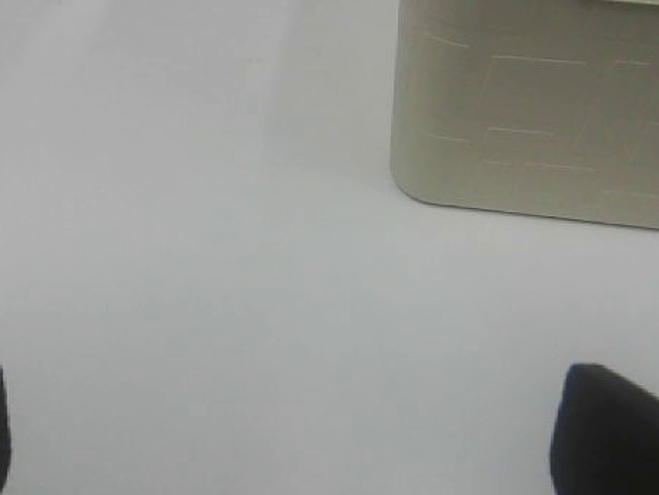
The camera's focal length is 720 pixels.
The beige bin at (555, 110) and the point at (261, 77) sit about 24 centimetres from each other.
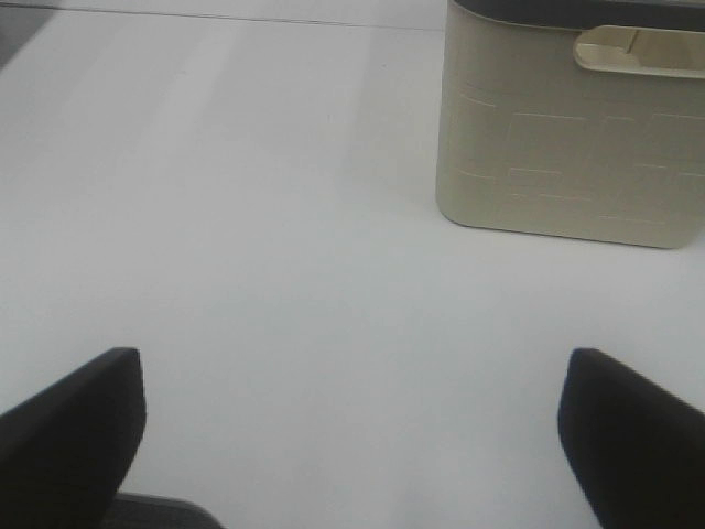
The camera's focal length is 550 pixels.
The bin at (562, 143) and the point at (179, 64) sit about 45 centimetres from each other.
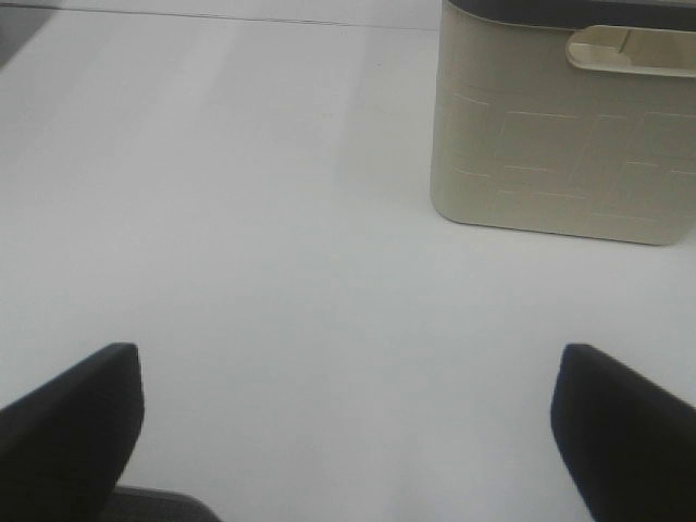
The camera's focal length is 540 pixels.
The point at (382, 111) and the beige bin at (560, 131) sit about 24 centimetres from each other.
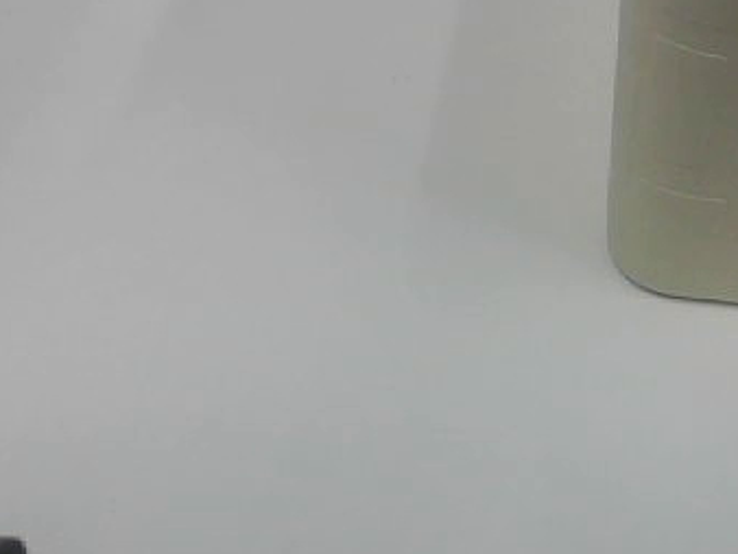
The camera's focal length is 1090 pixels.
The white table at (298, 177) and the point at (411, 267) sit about 8 centimetres from each other.
